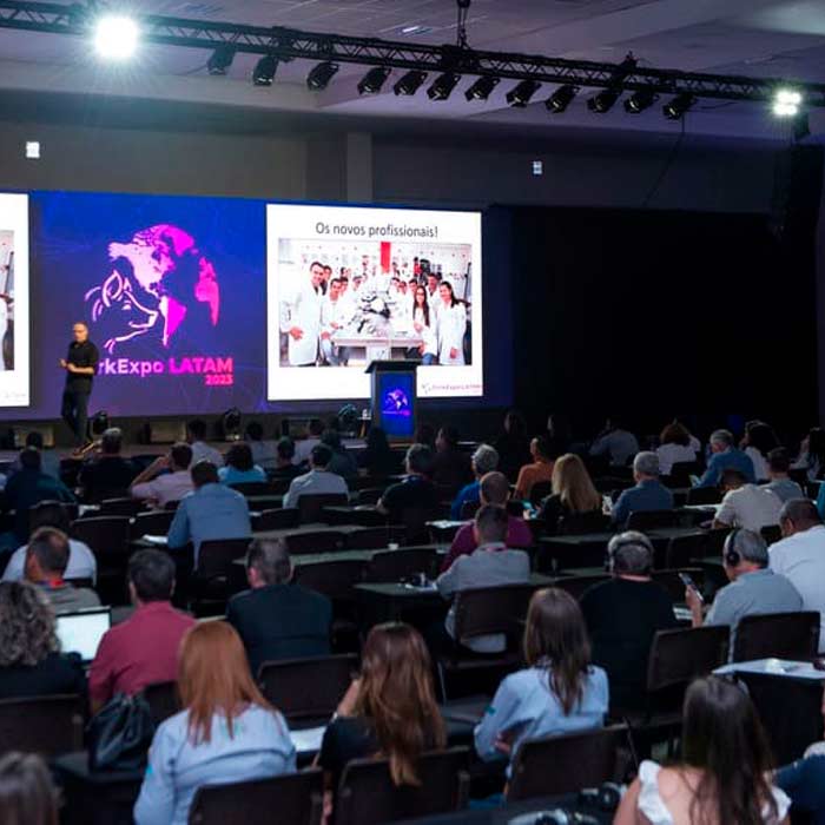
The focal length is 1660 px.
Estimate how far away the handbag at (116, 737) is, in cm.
471.9
